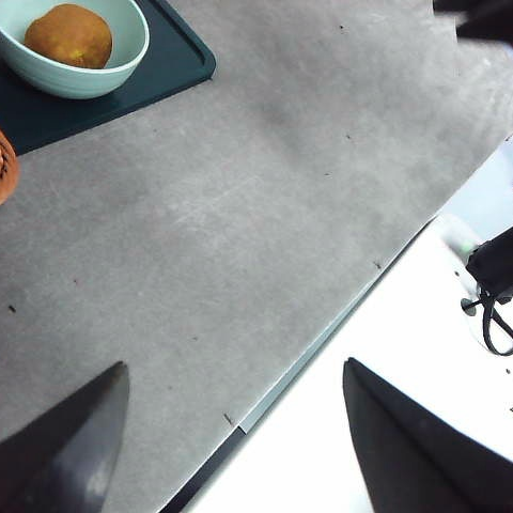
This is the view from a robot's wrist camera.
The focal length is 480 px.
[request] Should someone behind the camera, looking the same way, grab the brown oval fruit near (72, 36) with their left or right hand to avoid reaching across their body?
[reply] left
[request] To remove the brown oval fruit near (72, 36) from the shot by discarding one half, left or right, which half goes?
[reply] left
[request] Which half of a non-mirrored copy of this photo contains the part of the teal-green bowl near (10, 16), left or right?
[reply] left
